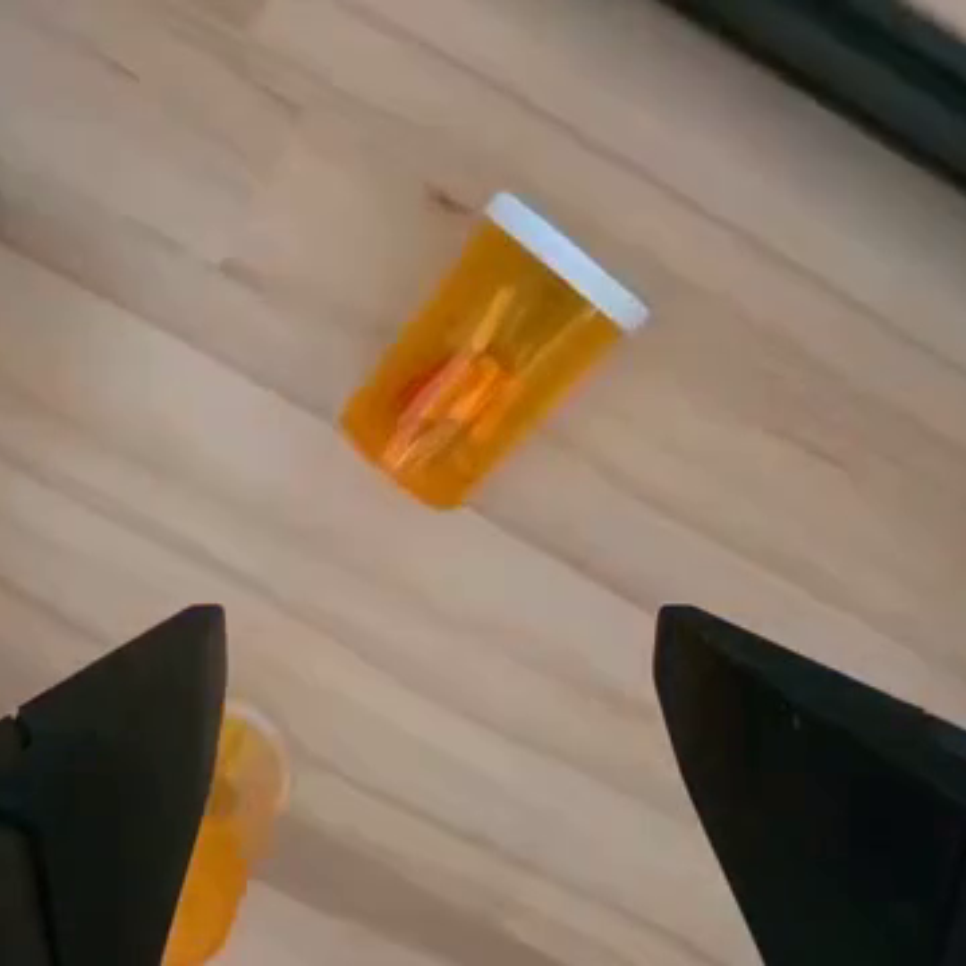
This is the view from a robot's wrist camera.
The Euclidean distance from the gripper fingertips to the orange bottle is 12.9 cm.
